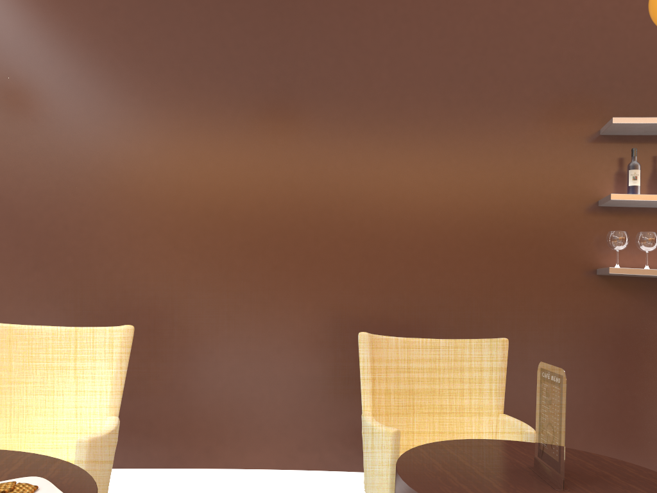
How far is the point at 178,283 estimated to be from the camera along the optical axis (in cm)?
339

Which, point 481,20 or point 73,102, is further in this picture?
point 481,20

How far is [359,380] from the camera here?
3.49 m

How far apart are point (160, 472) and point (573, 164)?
314cm

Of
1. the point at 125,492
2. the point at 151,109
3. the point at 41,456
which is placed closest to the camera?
the point at 41,456

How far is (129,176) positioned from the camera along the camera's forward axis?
133 inches

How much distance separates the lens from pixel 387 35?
3644 millimetres

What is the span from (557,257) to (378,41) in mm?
1762

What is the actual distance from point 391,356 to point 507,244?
1291mm

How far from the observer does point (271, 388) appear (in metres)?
3.44

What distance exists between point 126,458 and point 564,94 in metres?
3.44

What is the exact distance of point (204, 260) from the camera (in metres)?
3.43

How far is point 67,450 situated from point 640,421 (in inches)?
122

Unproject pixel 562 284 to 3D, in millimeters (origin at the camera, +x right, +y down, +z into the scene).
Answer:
(1435, 230, 3491)

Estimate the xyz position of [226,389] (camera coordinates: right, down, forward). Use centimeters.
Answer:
(-61, 85, 340)

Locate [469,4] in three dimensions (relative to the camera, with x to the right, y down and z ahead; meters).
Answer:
(0.91, -1.56, 3.67)

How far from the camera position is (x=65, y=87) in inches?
131

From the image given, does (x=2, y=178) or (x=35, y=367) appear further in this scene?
(x=2, y=178)

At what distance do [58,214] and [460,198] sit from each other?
2.41 meters

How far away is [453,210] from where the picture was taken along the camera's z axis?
357cm

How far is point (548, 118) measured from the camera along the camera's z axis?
11.7 feet

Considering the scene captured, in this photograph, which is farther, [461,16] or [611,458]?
[461,16]

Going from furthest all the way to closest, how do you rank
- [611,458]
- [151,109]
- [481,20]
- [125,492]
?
[481,20], [151,109], [125,492], [611,458]
